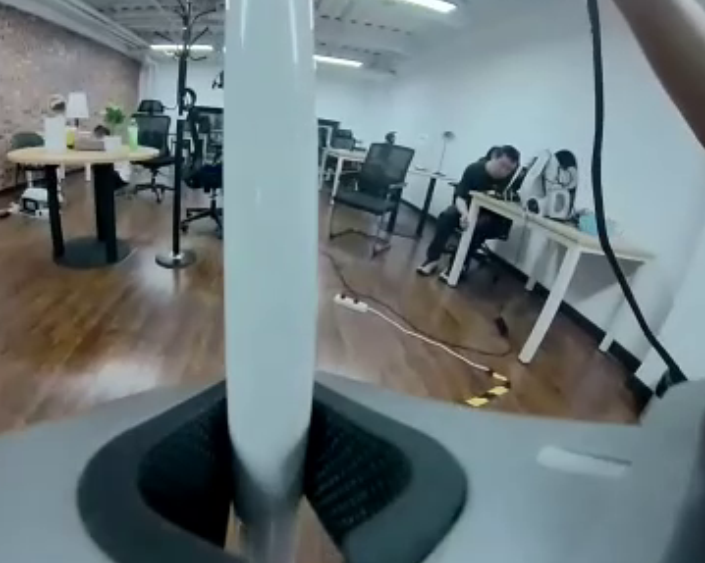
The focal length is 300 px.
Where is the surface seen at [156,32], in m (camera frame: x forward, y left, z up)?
(3.171, 3.083, 4.269)

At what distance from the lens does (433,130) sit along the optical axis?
4442 millimetres

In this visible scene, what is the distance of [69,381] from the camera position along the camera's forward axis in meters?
0.800

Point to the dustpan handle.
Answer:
[270,132]

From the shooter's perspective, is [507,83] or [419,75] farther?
[419,75]

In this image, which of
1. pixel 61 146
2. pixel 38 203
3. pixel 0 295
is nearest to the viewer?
pixel 0 295

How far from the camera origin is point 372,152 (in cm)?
292.8

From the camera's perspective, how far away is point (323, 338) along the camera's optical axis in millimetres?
1557

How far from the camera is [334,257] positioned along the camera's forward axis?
2.545 m

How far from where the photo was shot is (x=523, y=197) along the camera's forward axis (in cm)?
178.5

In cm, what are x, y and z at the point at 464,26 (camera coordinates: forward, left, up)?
(319.6, -175.3, 324.8)

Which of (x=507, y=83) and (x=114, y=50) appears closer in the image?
(x=507, y=83)

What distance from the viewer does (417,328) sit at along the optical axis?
186.6 centimetres

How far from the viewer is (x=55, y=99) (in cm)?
100.4

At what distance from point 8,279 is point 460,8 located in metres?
5.483

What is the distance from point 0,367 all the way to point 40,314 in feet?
1.299

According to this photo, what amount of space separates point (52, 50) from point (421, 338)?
5540mm

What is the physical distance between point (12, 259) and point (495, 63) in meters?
5.080
